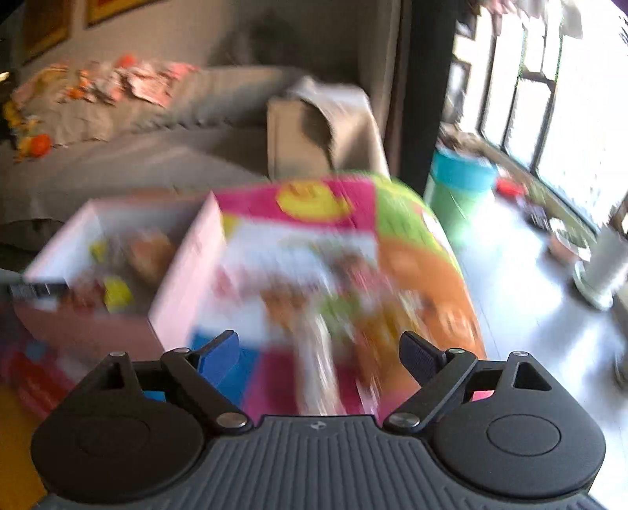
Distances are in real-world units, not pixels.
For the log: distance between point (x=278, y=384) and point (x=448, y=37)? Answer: I get 125.4 cm.
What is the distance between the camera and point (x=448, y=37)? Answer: I'd say 78.5 cm.
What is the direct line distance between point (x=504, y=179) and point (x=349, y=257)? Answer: Close to 243.4 cm.
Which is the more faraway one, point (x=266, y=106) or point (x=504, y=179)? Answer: Point (x=504, y=179) is the more distant one.
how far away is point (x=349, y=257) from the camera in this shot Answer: The camera is 35.0 cm from point (x=349, y=257).
